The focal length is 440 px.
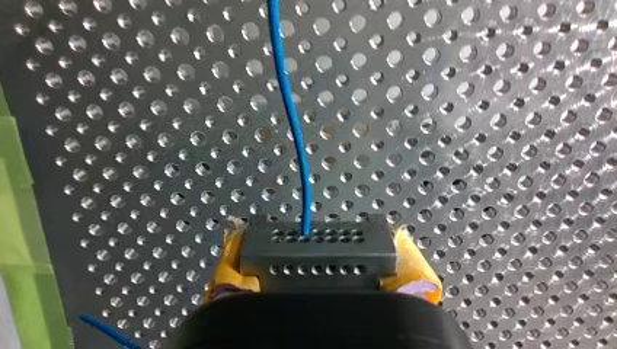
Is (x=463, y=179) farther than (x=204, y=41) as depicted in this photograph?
Yes

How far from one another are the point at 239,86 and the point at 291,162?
0.056m

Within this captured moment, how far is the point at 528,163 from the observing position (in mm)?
269

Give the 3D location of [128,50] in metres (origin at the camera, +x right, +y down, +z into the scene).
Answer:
(-0.104, -0.078, 0.252)

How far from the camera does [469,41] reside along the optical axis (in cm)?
24.3

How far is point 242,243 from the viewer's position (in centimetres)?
12.4

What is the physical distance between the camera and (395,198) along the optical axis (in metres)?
0.282

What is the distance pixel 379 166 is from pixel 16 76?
22.4 cm

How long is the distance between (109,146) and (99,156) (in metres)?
0.010

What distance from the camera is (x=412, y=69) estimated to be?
251mm

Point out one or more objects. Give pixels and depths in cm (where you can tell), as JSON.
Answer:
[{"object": "blue cable", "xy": [297, 137]}, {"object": "connector", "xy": [317, 246], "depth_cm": 11.8}, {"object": "perforated table", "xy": [472, 146], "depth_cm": 26.7}]

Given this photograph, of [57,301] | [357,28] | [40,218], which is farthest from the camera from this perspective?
[57,301]

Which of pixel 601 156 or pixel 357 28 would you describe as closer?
pixel 357 28

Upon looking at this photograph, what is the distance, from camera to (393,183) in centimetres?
28.1

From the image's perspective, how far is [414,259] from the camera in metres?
0.121

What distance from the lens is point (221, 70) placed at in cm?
25.6

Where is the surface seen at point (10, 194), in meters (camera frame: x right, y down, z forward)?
(-0.199, 0.005, 0.292)

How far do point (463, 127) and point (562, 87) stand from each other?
0.057m
